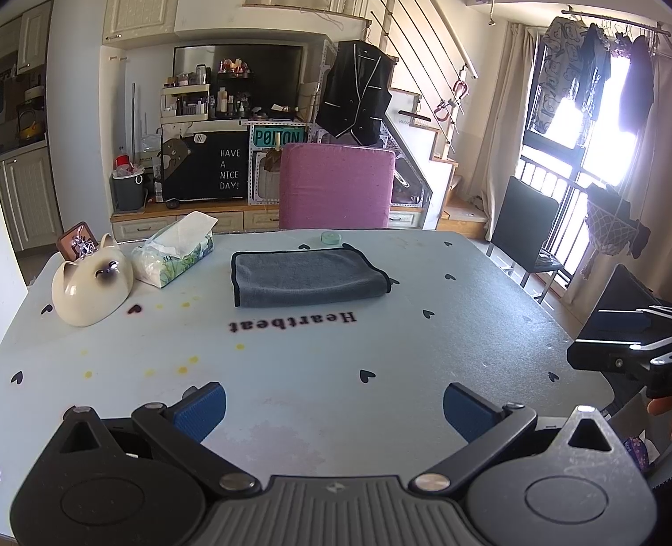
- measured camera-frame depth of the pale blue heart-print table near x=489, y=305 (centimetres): 68
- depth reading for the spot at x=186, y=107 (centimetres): 183
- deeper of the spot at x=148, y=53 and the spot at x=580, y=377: spot at x=148, y=53
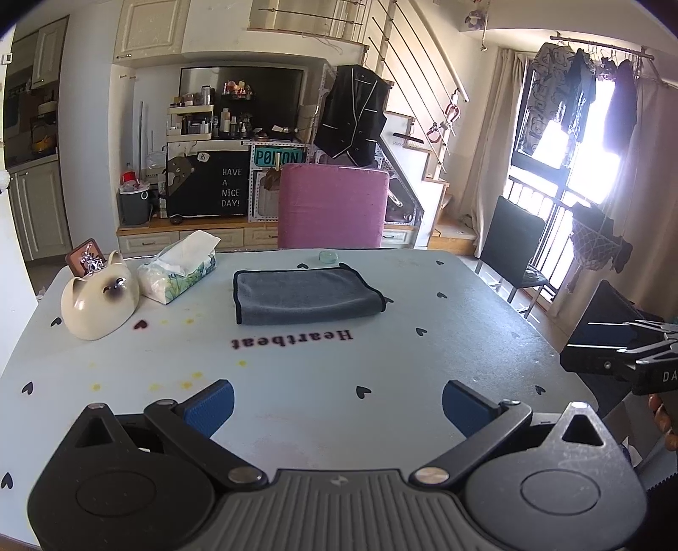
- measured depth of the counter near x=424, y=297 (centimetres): 74
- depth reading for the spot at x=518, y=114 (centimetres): 219
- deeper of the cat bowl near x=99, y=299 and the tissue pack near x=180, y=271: tissue pack
